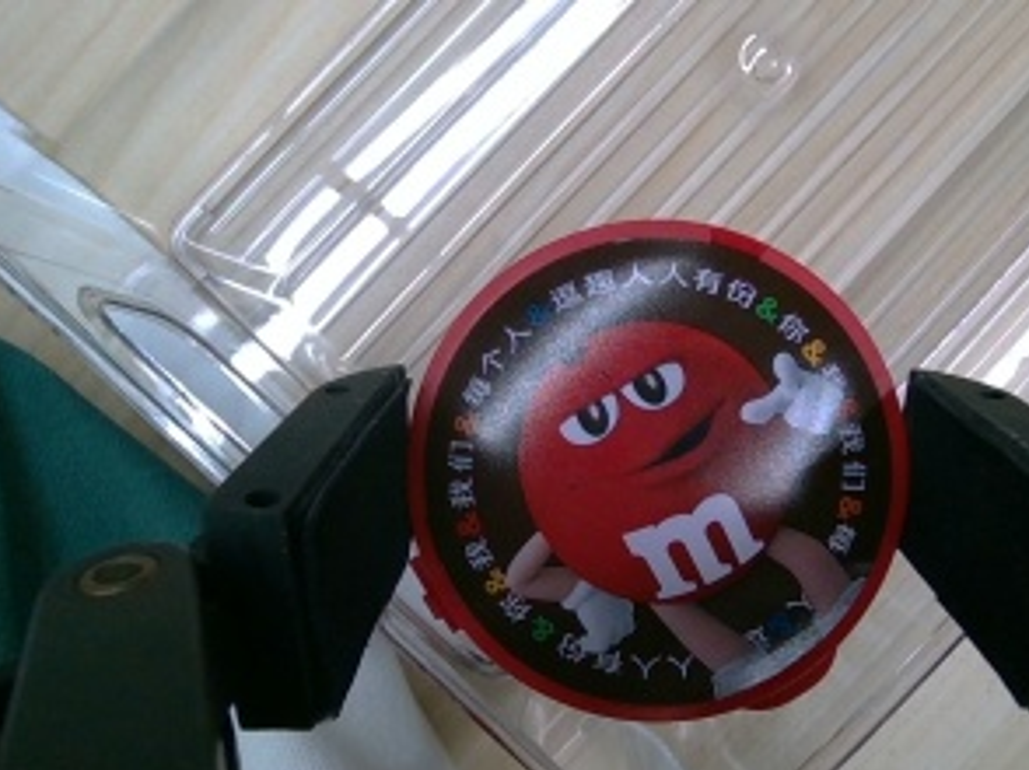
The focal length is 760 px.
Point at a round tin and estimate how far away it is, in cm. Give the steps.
Pixel: (659, 435)
Edge pixels: (411, 470), (904, 470)
Apparent span = 904 - 411 = 493 px
Actual span ≈ 6.2 cm
Distance = focal length × actual span / apparent span = 760 × 6.2 / 493 = 9.6 cm
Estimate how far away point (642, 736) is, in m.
0.17
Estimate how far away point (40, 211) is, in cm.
17.3
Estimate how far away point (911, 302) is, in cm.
17.6
